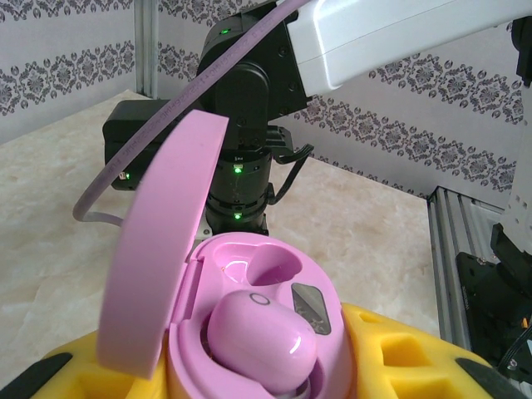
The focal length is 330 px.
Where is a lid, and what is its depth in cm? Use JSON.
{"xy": [160, 226], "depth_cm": 5.4}
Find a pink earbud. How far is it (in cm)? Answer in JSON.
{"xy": [259, 338], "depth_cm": 5.9}
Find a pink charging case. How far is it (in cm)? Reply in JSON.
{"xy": [163, 290], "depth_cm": 5.4}
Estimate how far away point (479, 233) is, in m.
0.602
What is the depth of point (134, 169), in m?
0.239
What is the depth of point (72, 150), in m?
0.544
